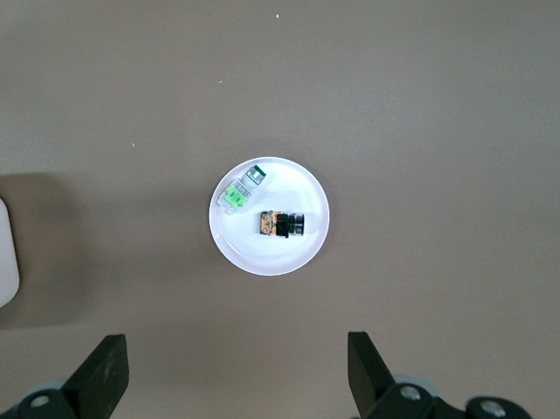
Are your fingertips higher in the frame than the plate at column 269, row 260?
no

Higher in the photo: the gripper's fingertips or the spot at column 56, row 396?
the gripper's fingertips

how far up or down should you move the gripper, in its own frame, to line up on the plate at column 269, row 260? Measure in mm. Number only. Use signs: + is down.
81

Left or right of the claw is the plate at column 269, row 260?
right

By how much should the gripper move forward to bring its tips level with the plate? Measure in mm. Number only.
428

